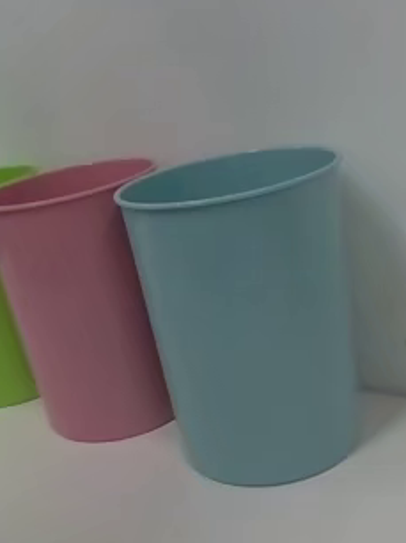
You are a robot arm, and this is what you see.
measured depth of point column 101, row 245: 56.1 cm
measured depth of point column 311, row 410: 49.8 cm
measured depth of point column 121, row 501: 52.7 cm
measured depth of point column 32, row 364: 63.4 cm
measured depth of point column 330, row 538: 44.6 cm
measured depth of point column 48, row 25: 69.2 cm
